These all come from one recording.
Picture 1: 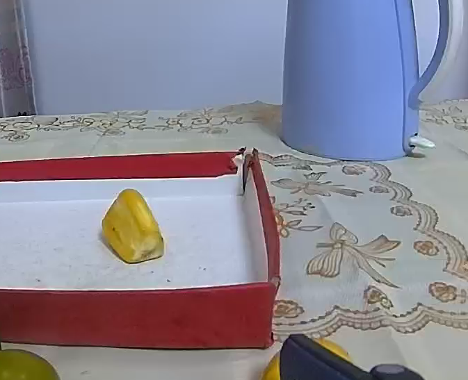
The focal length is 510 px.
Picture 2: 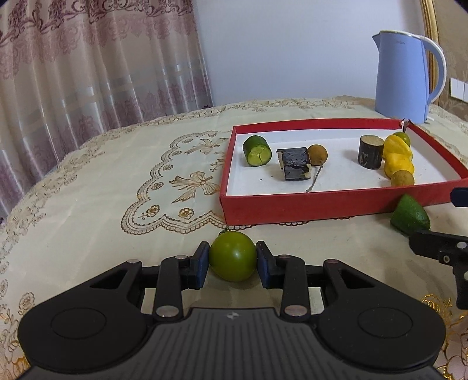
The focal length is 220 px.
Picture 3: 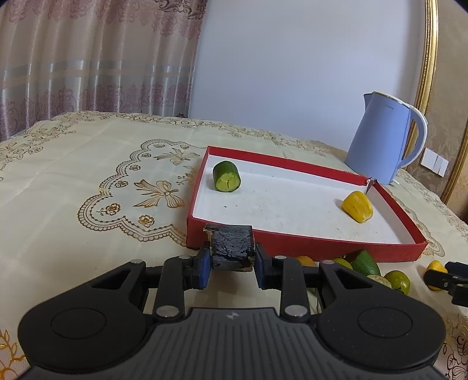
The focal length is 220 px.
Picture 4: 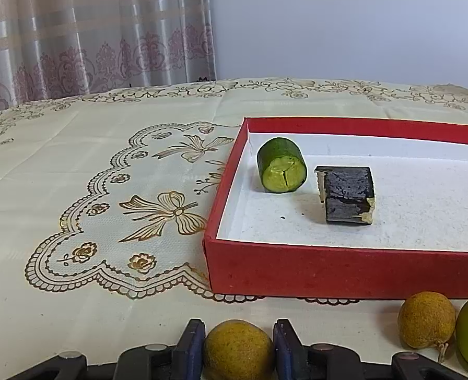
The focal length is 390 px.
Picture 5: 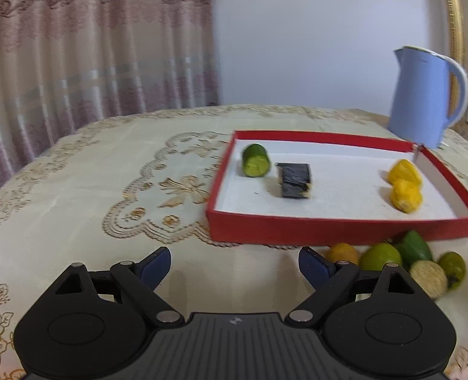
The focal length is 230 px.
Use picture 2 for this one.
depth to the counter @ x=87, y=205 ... 27.2 cm
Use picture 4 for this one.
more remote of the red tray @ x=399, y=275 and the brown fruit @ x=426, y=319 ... the red tray
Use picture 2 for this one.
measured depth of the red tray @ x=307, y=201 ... 17.4 cm
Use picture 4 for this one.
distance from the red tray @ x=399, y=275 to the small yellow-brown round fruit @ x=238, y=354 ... 9.0 cm
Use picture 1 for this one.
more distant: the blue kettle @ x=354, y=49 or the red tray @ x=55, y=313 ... the blue kettle
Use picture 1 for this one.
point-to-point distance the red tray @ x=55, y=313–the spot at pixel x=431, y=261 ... 22.7 cm
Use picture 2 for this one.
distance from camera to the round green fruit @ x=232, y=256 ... 12.9 cm
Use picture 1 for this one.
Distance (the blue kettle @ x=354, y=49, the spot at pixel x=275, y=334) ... 32.9 cm
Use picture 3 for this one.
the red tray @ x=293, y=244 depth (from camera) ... 18.7 cm
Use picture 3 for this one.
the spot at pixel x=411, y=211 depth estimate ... 37.2 cm
